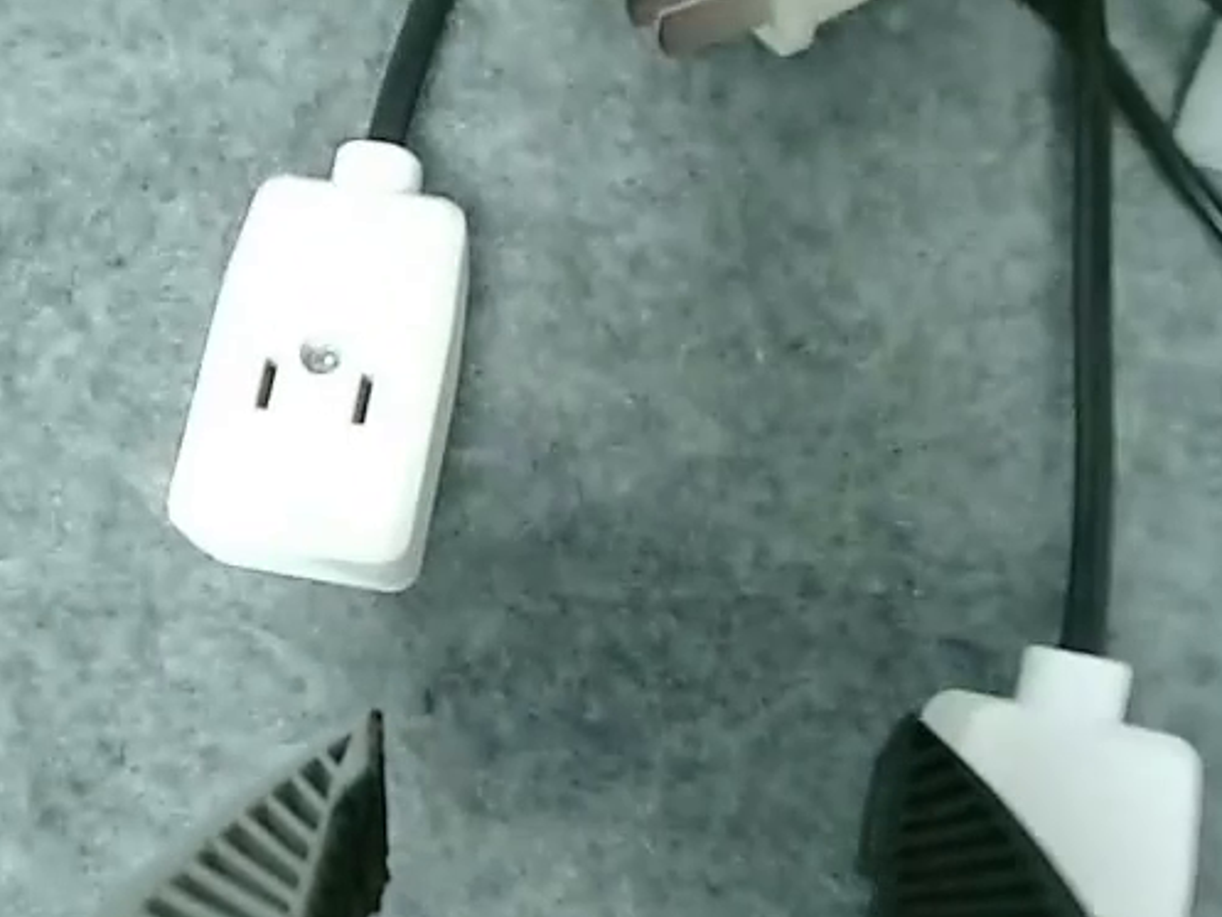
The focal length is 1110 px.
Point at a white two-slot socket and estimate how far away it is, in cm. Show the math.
Pixel: (320, 414)
Endpoints: (210, 331), (456, 385)
Size in the image = √((456 - 210)² + (385 - 331)²) = 252 px
Real size ≈ 3.1 cm
Distance = focal length × real size / size in the image = 1110 × 3.1 / 252 = 13.7 cm
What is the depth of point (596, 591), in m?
0.153
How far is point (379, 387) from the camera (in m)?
0.134
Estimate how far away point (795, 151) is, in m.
0.156
